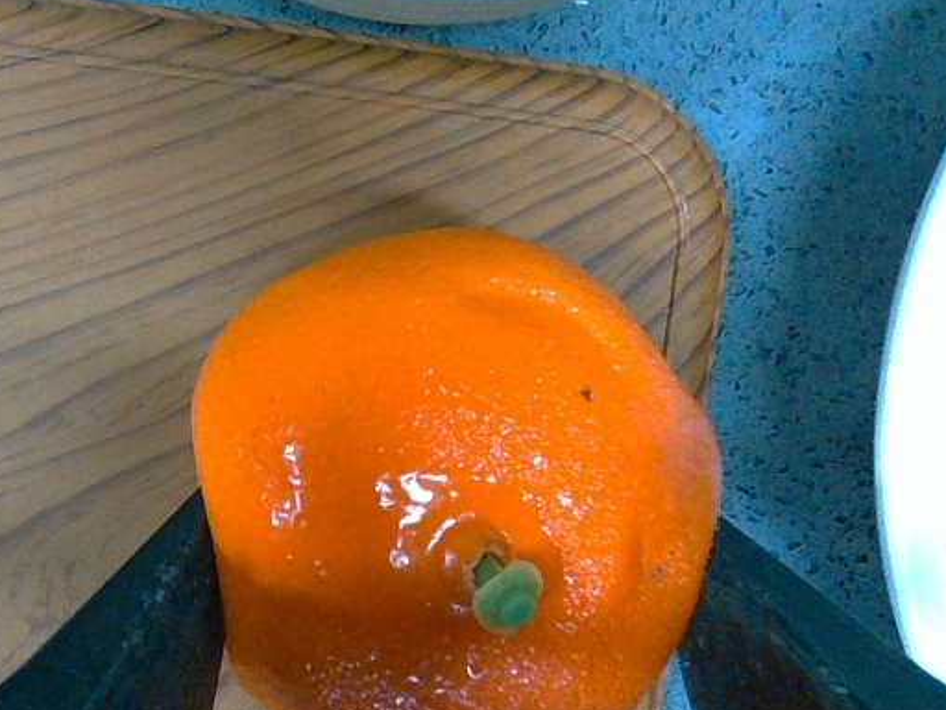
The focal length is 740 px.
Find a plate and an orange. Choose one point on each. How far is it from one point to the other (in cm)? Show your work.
Plate: at (919, 411), depth ≈ 12.2 cm
Orange: at (435, 411), depth ≈ 7.7 cm
Offset across the image ≈ 8.5 cm
Depth offset = 12.2 - 7.7 = 4.5 cm
Distance = √(offset across the image² + depth offset²) = √(8.5² + 4.5²) = 9.6 cm
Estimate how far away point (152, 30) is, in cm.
13.1
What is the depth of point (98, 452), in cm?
13.4
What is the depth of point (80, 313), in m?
0.132
